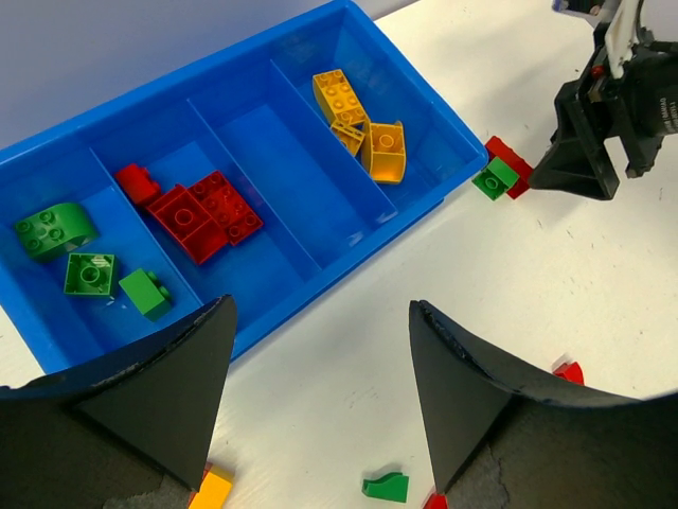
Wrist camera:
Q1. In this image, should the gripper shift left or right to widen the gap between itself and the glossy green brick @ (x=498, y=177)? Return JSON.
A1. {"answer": "left"}

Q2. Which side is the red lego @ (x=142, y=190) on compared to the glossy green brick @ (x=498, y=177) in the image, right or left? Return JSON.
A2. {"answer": "left"}

